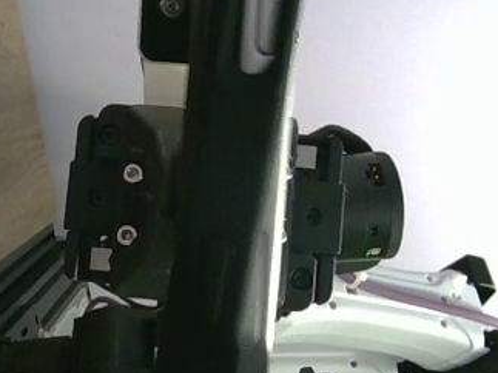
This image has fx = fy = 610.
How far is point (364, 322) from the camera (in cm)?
39.9
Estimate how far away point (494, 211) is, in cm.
75.5
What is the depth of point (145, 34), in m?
0.22
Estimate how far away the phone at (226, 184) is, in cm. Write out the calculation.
Physical size: about 1.5 cm
Edge pixels: (179, 179), (287, 192)
Size in pixels = sqrt((287 - 179)^2 + (192 - 179)^2) = 109 px
Distance from the camera = focal length * physical size / size in pixels = 610 * 1.5 / 109 = 8.4 cm
